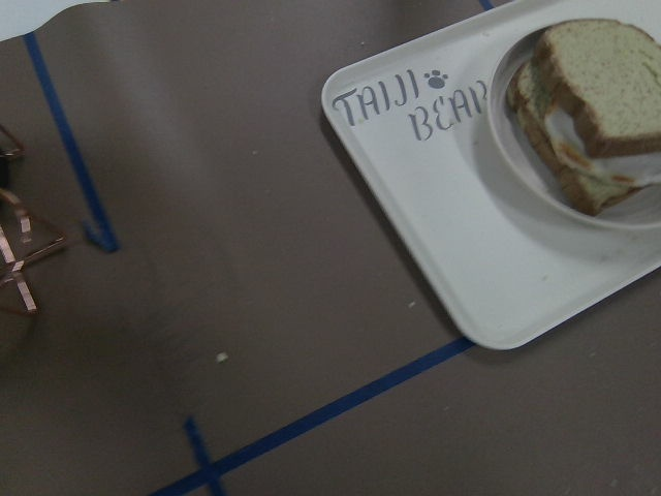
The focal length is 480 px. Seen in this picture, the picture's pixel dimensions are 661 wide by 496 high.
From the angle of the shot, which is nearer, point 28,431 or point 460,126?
point 28,431

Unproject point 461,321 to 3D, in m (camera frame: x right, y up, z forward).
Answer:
(0.097, -0.053, 0.359)

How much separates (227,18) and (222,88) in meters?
0.075

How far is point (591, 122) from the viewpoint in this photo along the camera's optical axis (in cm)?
35.3

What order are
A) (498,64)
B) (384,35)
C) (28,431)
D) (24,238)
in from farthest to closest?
(384,35) > (498,64) > (24,238) > (28,431)

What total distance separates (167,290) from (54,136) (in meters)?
0.163

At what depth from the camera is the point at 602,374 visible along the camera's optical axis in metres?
0.353

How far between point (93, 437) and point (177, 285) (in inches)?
4.54

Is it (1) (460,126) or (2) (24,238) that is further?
(1) (460,126)

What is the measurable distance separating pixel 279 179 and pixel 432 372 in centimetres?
19.0

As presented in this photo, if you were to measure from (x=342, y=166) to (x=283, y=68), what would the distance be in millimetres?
107

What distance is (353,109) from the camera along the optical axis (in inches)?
16.14

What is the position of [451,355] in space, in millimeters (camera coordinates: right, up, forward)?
(88, -77, 352)

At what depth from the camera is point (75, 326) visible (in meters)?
0.345

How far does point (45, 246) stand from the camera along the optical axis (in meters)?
0.360

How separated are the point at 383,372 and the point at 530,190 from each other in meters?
0.190

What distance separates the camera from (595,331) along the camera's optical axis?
1.190ft

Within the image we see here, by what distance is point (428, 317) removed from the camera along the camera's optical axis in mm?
360

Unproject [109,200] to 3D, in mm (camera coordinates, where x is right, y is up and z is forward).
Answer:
(-172, 39, 374)

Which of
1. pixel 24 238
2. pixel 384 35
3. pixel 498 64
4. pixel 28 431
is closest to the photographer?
pixel 28 431

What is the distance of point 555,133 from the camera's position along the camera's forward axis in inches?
14.85

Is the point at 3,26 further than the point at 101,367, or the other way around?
the point at 3,26

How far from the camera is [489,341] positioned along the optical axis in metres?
0.355
